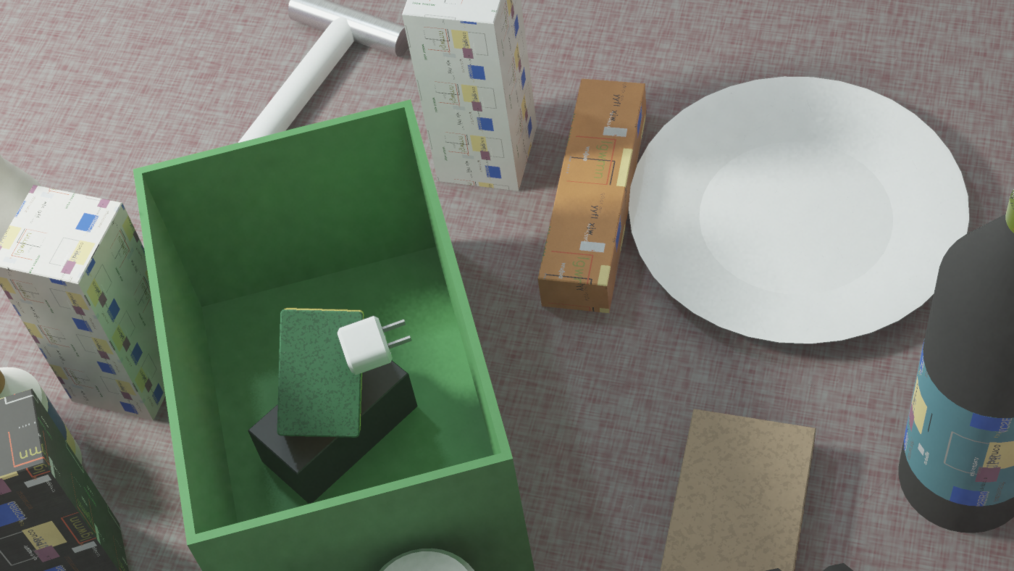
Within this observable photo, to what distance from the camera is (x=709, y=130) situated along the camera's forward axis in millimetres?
1312

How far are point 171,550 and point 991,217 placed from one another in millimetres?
662

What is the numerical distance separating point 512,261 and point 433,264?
62mm

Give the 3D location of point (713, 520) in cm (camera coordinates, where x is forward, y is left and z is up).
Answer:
(110.3, -14.0, -15.9)

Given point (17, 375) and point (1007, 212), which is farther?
point (17, 375)

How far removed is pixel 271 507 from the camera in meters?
1.168

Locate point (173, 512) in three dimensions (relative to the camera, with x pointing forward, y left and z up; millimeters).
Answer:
(1176, 240, -164)

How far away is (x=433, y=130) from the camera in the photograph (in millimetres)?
1272

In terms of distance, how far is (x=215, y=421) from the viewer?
1.185 m

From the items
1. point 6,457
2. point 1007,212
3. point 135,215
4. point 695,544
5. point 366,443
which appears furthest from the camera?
point 135,215

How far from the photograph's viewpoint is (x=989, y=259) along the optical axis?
90.7 centimetres

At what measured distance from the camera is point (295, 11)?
56.11 inches

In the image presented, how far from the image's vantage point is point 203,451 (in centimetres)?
108.8

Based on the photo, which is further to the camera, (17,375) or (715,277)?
(715,277)

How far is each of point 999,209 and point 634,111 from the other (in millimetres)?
292

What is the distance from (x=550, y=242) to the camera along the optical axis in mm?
1234

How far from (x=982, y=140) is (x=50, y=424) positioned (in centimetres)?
74.4

